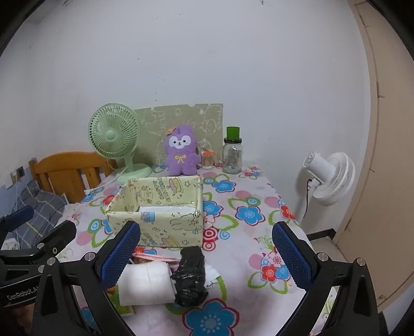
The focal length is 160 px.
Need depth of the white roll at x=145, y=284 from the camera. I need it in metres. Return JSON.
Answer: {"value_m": 0.188}
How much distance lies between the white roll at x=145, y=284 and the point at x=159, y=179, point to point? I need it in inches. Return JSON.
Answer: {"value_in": 10.5}
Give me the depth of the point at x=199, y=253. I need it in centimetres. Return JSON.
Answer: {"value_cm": 25.6}
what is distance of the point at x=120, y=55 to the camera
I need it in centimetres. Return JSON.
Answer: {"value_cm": 52.5}
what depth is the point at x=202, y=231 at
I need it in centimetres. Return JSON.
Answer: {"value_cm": 29.6}
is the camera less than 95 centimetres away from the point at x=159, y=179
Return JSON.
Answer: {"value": true}
